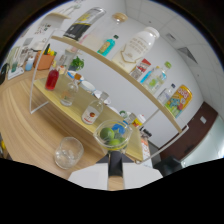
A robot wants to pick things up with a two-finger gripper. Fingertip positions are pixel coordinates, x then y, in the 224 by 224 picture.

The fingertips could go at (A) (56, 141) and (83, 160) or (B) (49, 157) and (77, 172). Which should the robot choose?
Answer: A

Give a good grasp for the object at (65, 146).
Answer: [[57, 141], [82, 160]]

